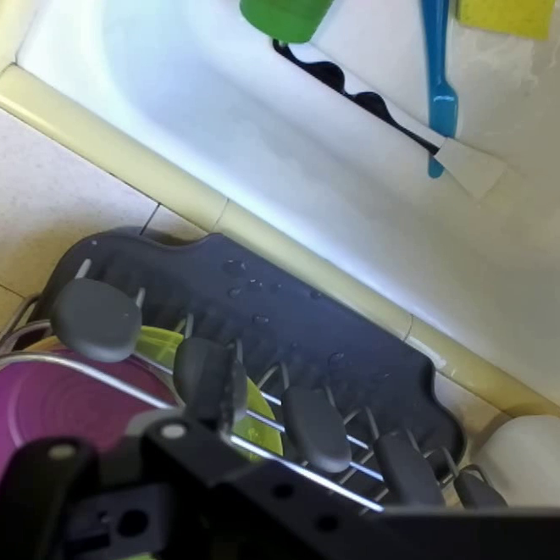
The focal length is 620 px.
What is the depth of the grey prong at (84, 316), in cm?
26.5
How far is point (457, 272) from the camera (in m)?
0.489
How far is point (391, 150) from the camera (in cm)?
51.4
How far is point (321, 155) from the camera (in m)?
0.498
